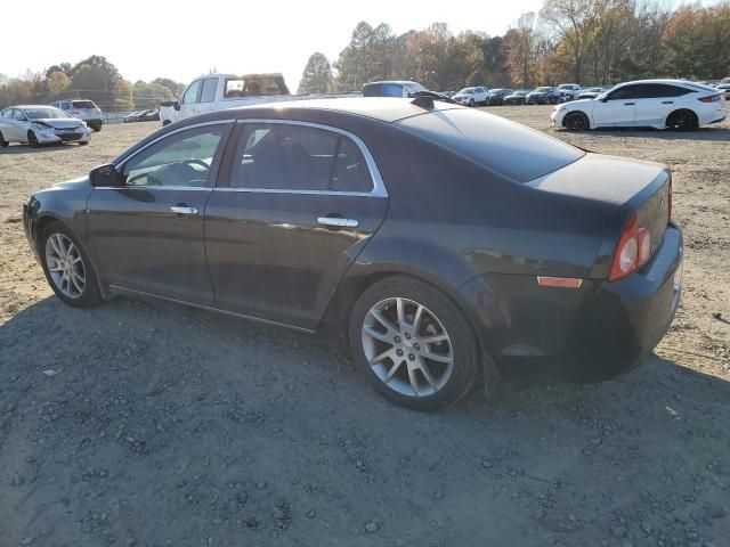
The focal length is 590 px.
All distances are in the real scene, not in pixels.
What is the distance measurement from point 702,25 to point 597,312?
2912 inches

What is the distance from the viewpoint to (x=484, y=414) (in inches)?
127

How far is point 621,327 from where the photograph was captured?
2.68m

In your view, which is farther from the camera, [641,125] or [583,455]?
[641,125]

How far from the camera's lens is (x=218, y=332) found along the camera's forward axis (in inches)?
169

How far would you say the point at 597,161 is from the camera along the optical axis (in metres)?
3.59

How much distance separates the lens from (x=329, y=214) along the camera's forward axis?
10.7 feet

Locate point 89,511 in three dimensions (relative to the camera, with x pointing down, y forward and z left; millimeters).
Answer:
(1057, 2631, 1224)

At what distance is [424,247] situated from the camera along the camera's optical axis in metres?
2.97

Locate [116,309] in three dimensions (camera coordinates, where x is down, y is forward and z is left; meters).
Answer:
(0.29, 4.77, 2.00)

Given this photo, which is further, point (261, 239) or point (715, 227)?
point (715, 227)

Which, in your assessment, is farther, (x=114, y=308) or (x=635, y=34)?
(x=635, y=34)

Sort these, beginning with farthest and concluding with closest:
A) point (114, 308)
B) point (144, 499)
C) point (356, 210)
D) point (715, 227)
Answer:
1. point (715, 227)
2. point (114, 308)
3. point (356, 210)
4. point (144, 499)

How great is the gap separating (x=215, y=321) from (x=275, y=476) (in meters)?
1.89

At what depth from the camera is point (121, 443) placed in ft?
10.1

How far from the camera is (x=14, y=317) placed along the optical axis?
15.6ft

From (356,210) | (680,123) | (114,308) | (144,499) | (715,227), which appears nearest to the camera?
(144,499)

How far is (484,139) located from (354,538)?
2207mm

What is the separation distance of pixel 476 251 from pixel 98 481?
2.11 meters

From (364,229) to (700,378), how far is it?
2137 mm

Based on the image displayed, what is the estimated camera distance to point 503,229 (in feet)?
9.12

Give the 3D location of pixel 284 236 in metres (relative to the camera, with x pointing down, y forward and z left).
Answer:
(-0.21, 3.43, 0.47)

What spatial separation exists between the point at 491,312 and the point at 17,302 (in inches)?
166
